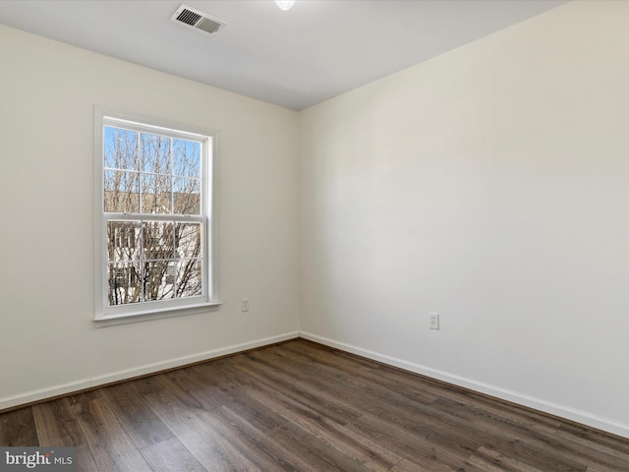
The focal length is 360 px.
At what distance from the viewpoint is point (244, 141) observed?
378cm

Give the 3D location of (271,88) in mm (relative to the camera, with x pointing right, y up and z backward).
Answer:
(-424, 1468, -3574)

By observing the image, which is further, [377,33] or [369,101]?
[369,101]

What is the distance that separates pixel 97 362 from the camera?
2.85m

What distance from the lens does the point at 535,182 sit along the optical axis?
2.45 meters

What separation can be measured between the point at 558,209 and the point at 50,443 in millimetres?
3384

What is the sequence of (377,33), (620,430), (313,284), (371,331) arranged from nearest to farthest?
(620,430) → (377,33) → (371,331) → (313,284)

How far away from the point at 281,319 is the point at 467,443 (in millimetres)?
2418

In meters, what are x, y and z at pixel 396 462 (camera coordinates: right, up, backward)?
(0.43, -1.18, -1.87)

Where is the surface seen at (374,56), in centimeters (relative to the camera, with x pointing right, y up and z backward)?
(50, 147, -295)

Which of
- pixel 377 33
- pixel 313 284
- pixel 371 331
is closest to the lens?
pixel 377 33

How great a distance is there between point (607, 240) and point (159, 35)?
327cm

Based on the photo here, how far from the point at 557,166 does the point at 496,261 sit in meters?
0.74

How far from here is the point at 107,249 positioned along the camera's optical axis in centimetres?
296

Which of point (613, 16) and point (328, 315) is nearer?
point (613, 16)

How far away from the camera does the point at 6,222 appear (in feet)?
8.15

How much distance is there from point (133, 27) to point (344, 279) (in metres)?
2.77

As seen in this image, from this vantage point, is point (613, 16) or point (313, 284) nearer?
point (613, 16)

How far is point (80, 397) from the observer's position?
104 inches

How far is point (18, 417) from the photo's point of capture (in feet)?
7.68

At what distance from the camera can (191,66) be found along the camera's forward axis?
310 centimetres

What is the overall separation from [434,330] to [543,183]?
1387 mm

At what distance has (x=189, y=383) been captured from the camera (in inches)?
114
